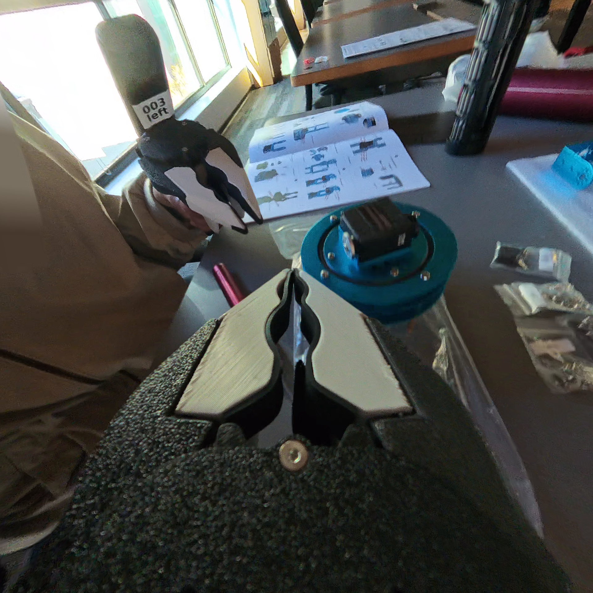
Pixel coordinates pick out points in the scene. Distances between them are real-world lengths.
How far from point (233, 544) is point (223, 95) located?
4139 millimetres

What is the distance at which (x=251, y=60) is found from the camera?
390.5 centimetres

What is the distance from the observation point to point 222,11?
349.3cm

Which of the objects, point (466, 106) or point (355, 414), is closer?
point (355, 414)

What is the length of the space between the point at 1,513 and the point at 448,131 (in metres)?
0.821

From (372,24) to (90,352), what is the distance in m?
1.825

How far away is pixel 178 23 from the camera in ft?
8.960

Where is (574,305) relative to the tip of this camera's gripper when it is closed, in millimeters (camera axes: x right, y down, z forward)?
(238, 23, 60)

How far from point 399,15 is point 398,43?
652 mm

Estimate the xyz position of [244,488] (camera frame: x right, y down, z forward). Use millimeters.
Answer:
(-10, 36, 47)

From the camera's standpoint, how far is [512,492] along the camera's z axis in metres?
0.152

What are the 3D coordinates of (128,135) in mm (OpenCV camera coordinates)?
(-1409, -1347, 2080)

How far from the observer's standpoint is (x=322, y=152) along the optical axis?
47.9 cm

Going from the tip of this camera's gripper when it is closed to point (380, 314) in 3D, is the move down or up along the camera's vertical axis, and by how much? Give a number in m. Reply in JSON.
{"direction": "down", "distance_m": 0.028}

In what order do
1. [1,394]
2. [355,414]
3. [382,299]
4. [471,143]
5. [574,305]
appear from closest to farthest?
[355,414] → [382,299] → [574,305] → [1,394] → [471,143]

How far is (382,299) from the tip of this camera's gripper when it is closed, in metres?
0.064

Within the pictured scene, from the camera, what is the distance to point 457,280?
253 mm

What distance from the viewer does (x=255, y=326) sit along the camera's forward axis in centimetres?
9.1

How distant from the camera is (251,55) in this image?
3.890 meters

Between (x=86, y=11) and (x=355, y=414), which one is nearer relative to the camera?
(x=355, y=414)

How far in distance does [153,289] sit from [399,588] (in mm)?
428

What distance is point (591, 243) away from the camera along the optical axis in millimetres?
245

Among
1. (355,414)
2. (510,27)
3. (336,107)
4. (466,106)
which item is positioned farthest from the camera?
(336,107)

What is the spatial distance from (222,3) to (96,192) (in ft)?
16.481

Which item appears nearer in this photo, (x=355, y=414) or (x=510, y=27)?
(x=355, y=414)

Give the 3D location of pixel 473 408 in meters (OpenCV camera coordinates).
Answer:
(0.131, 0.082, 0.183)

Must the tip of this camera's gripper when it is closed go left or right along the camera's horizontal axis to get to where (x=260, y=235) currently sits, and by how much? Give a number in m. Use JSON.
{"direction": "left", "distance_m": 0.052}
